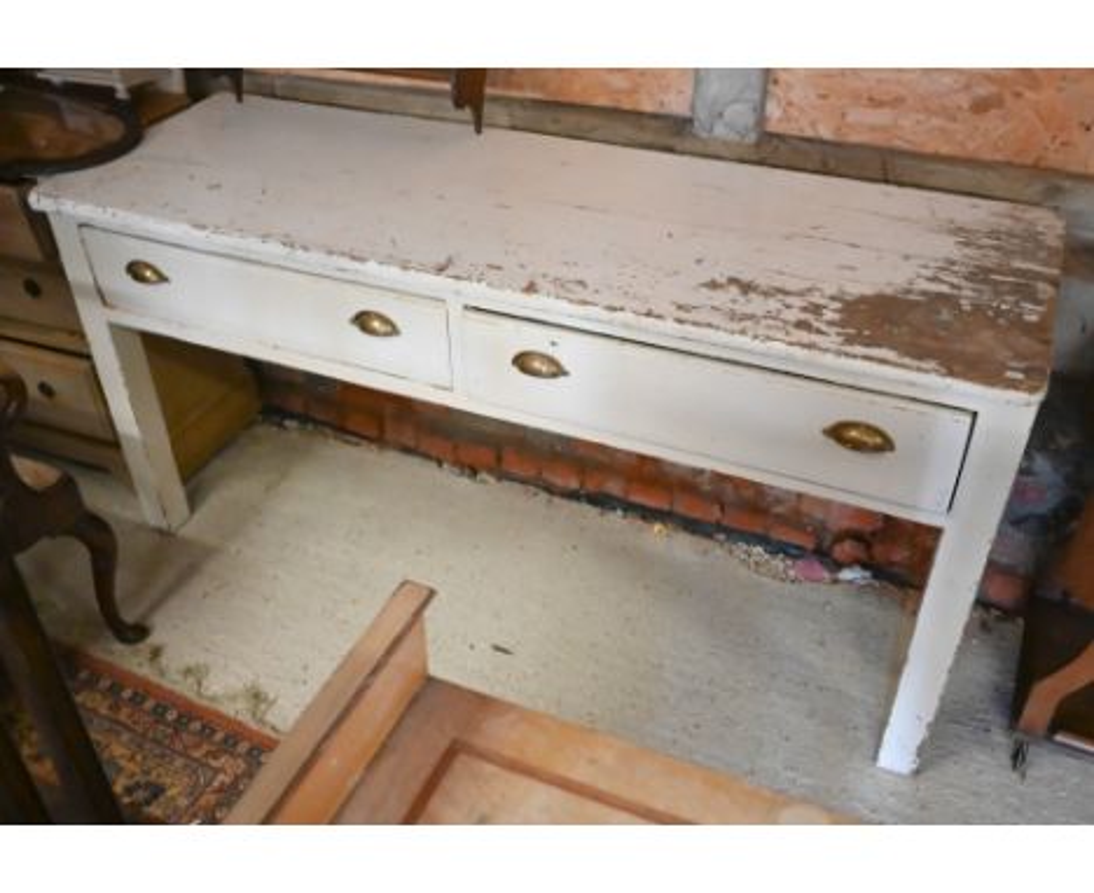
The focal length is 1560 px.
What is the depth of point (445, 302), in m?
2.59
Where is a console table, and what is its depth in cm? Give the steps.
Position in the image: (587, 307)
Opposite edges: (33, 202), (1036, 398)
Size in the image = √((1036 - 33)² + (398 - 202)²) = 1022 px
Actual size ≈ 172.0 cm
Depth = focal length × actual size / size in the image = 1560 × 172.0 / 1022 = 262.5 cm
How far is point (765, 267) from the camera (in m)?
2.56
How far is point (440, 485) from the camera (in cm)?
350.6
